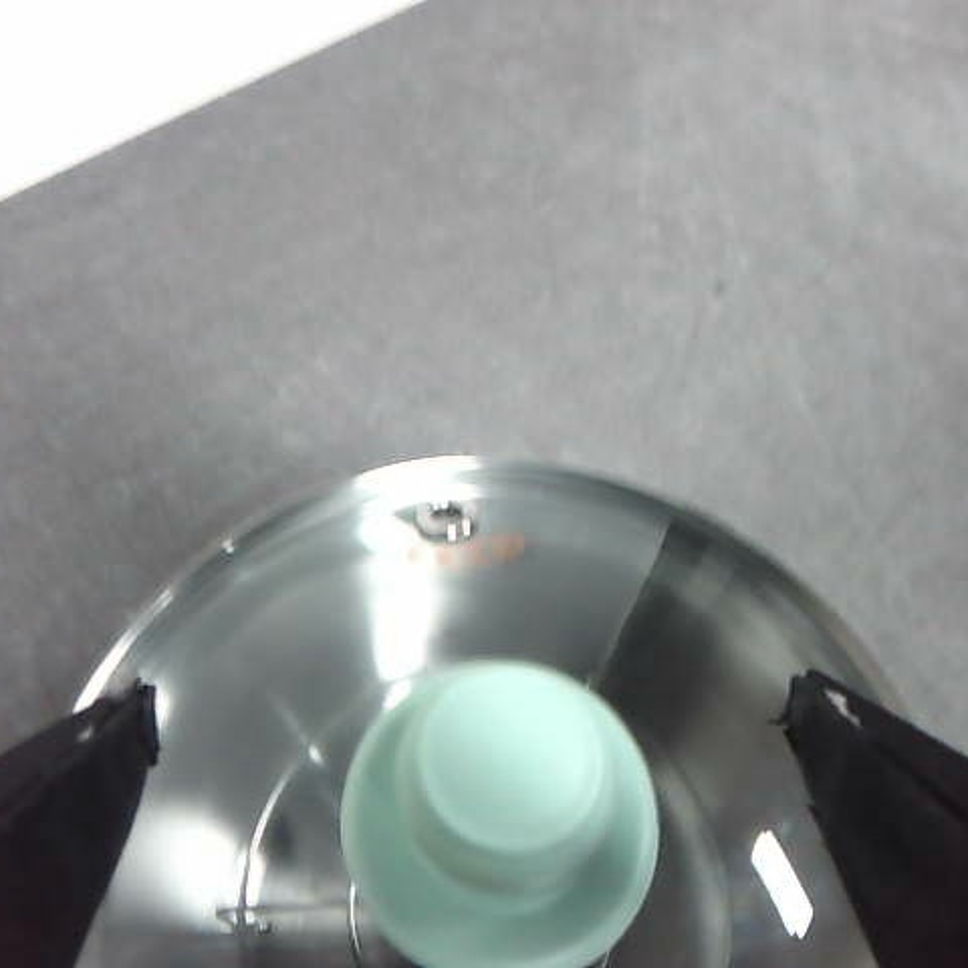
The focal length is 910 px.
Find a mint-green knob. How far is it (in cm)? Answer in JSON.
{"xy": [503, 811], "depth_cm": 12.5}
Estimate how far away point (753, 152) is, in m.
0.50
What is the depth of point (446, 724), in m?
0.13
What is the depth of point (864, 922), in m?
0.10
